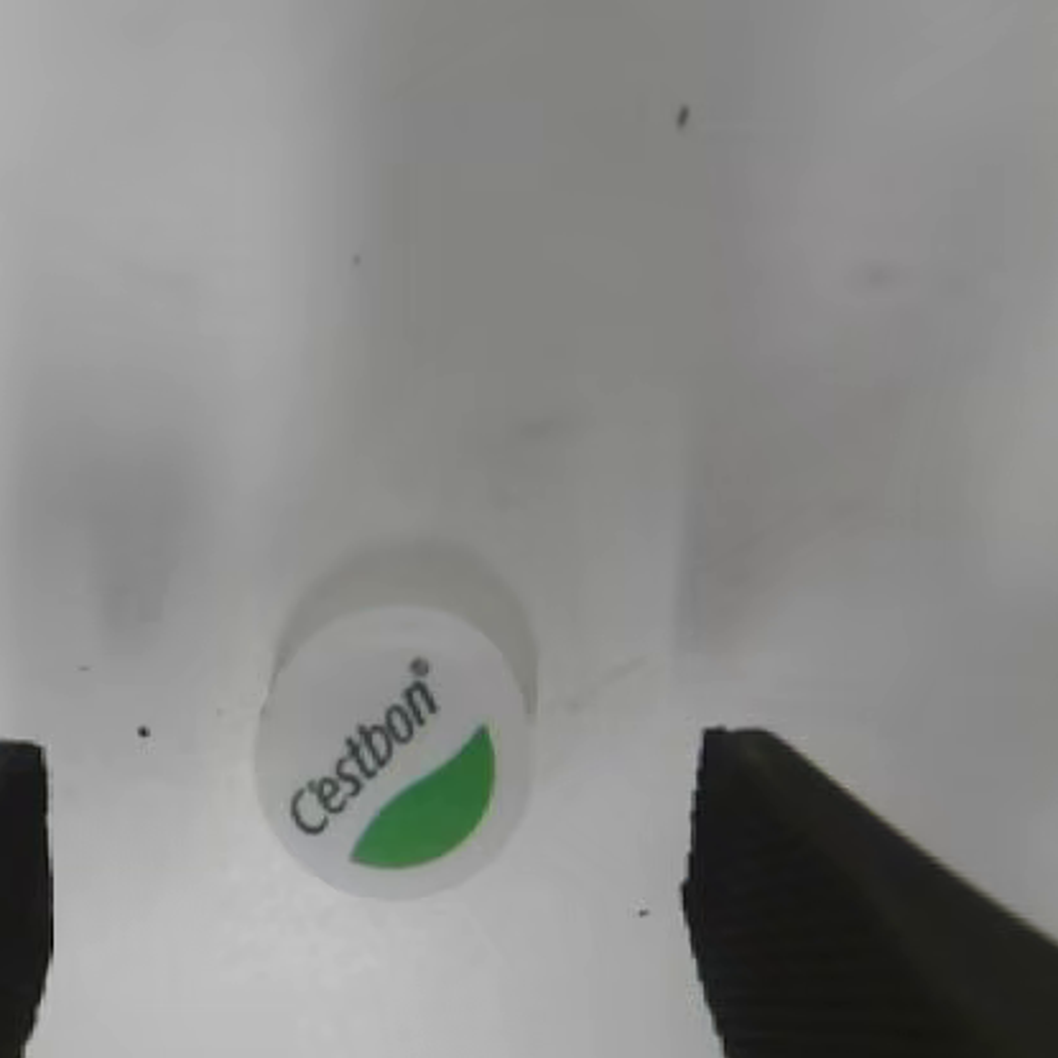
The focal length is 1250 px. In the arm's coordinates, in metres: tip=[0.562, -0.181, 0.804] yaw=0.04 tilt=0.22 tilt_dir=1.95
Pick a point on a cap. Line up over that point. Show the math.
Cap: at (396, 750)
Spot straight below the gripper: (380, 774)
Gap right in the image: about 0.001 m
Gap up in the image: about 0.003 m
Image right, in the arm's axes = (cos(yaw), sin(yaw)) = (cos(0.04), sin(0.04)) = (0.999, 0.040)
Image up, in the arm's axes = (-sin(yaw), cos(yaw)) = (-0.040, 0.999)
Move = gap right * image right + gap up * image up = 0.001 * (0.999, 0.040) + 0.003 * (-0.040, 0.999) = (0.001, 0.003) m
Goal = tip + move = (0.562, -0.181) + (0.001, 0.003) = (0.563, -0.178) m
Distance to move = sqrt(0.001^2 + 0.003^2) = 0.003 m
Lined up already (within 0.02 m)? 0.003 < 0.02, so yes
